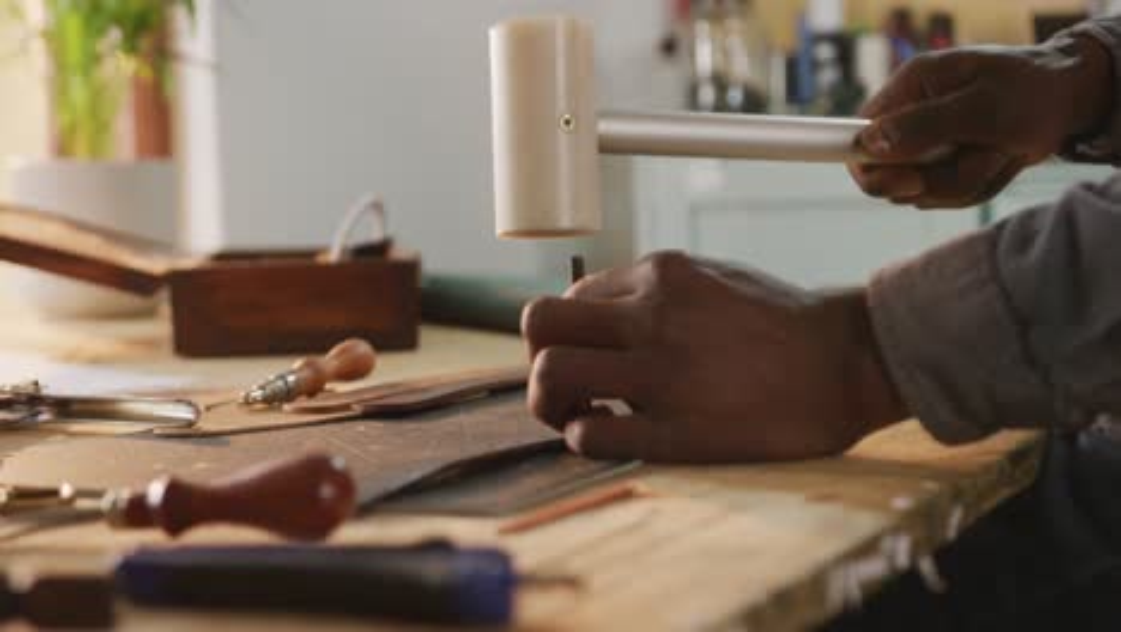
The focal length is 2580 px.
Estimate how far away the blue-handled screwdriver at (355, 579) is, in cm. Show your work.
Edge pixels: (128, 553), (542, 582)
True size across the view ≈ 13.5 cm
Size in pixels = √((542 − 128)² + (582 − 553)²) = 415 px
Depth = focal length × true size ÷ size in pixels = 2580 × 13.5 ÷ 415 = 83.9 cm
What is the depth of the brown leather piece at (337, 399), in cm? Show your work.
Edge pixels: (155, 428), (526, 383)
True size across the view ≈ 17.8 cm
Size in pixels = √((526 − 155)² + (428 − 383)²) = 374 px
Depth = focal length × true size ÷ size in pixels = 2580 × 17.8 ÷ 374 = 122.8 cm
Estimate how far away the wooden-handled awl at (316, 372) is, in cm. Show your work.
Edge pixels: (241, 403), (375, 350)
True size across the view ≈ 7.1 cm
Size in pixels = √((375 − 241)² + (403 − 350)²) = 144 px
Depth = focal length × true size ÷ size in pixels = 2580 × 7.1 ÷ 144 = 127.2 cm
